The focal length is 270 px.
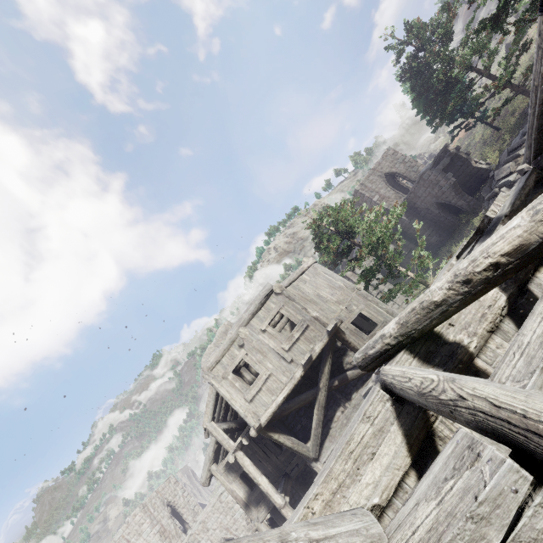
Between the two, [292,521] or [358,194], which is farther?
[358,194]

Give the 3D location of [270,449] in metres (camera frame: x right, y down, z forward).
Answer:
(-0.07, 9.15, 13.98)

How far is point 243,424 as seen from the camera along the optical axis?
14.6 meters

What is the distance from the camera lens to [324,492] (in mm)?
3803

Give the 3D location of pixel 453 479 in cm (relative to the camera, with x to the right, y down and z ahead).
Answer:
(117, 134, 175)

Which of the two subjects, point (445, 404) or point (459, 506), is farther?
point (445, 404)

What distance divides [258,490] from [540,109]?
17.1 metres

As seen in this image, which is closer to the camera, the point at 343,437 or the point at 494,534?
the point at 494,534

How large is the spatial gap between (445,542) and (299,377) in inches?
351

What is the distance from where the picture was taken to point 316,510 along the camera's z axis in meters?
3.76

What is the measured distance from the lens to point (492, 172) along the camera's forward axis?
717 inches

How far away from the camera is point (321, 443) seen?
11359mm

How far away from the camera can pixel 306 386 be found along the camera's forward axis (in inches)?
475

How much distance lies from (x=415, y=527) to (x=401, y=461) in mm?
2377

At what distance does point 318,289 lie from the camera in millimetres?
13164

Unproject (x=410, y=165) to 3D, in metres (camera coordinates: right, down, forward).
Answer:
(13.92, -10.60, 27.23)

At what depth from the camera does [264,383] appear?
10.3 metres

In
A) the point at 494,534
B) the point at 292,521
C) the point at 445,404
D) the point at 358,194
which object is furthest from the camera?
the point at 358,194

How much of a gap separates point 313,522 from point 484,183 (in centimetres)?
2758

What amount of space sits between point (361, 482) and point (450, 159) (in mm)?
26357

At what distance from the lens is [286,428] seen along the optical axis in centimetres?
1168

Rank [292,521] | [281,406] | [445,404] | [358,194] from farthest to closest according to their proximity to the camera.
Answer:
[358,194], [281,406], [292,521], [445,404]

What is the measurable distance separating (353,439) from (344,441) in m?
0.12
